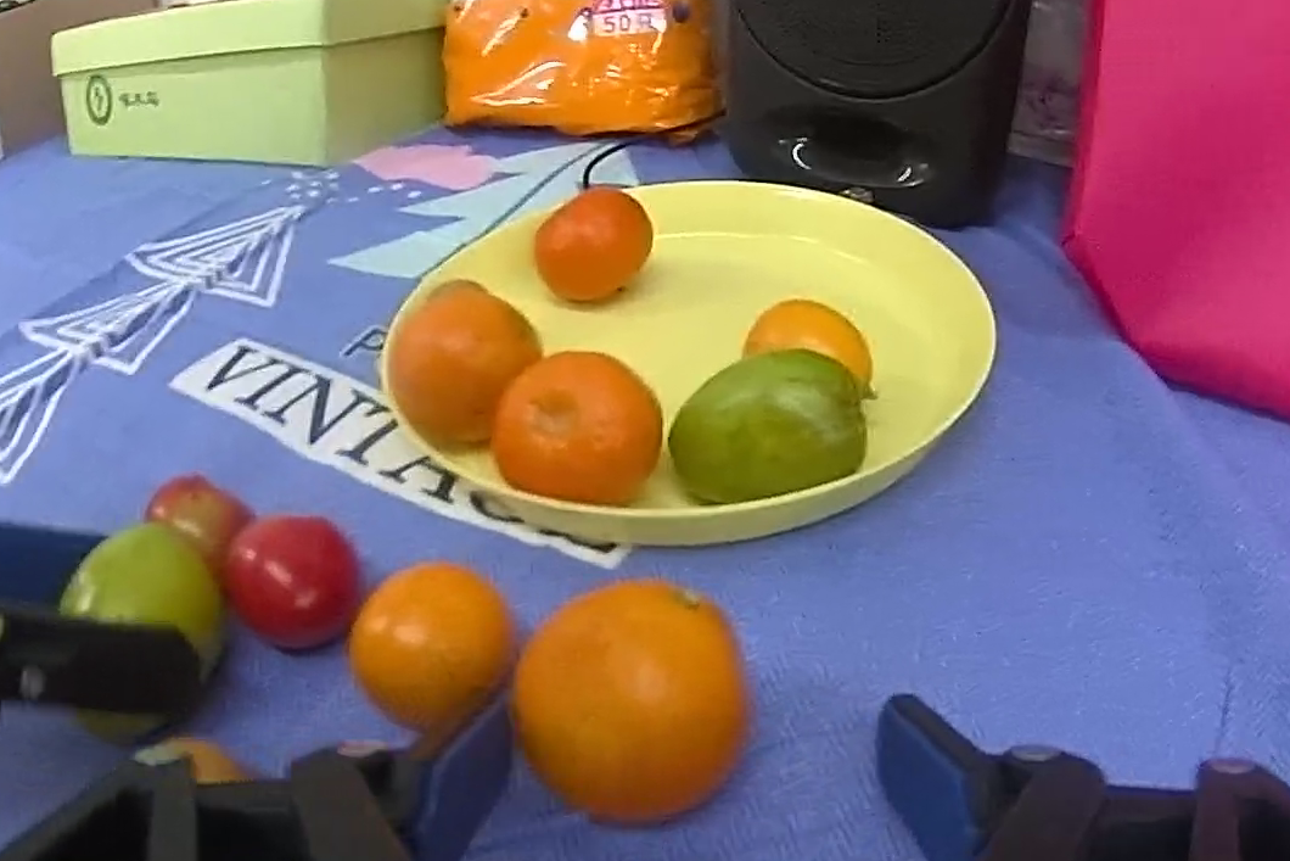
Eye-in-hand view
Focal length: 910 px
> Would you say the yellow plate at (x=730, y=247) is farther from the viewer than the green fruit at (x=778, y=424), or closer to the viewer?
farther
> If a person carried the small orange at (x=629, y=687) to the yellow plate at (x=730, y=247), would they be moving it farther from the camera or closer to the camera?
farther
> Is the green fruit at (x=778, y=424) less wide than 2in? Reply YES or NO.
YES
